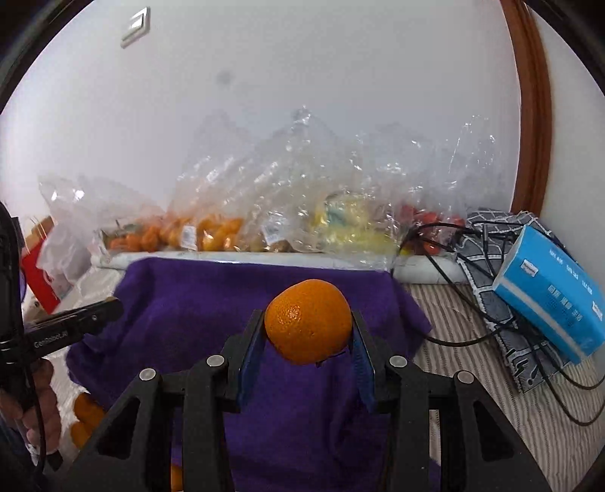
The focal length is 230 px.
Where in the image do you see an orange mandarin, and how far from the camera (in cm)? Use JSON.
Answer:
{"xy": [308, 322], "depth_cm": 9.6}

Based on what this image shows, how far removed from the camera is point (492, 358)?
0.154m

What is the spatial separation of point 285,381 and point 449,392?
0.459 ft

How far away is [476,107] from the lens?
0.878ft

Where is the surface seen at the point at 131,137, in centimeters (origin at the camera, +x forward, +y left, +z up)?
(34.3, 37.9, 26.0)

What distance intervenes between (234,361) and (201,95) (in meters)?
0.428

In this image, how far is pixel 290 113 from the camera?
1.058 ft

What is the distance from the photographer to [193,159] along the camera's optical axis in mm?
324

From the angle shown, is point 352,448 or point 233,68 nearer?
point 352,448

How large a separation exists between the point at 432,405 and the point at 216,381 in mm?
75

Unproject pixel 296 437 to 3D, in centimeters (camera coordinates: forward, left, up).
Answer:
(13.0, 0.8, -12.8)

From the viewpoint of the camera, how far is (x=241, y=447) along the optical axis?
4.84 inches

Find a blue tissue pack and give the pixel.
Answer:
(552, 295)

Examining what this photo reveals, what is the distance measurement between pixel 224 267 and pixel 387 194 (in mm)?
212

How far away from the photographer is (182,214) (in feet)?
1.237

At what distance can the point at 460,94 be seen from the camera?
0.858 feet

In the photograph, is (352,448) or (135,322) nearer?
(352,448)

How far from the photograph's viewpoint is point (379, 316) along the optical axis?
0.192 meters

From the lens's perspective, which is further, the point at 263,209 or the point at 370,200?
the point at 263,209
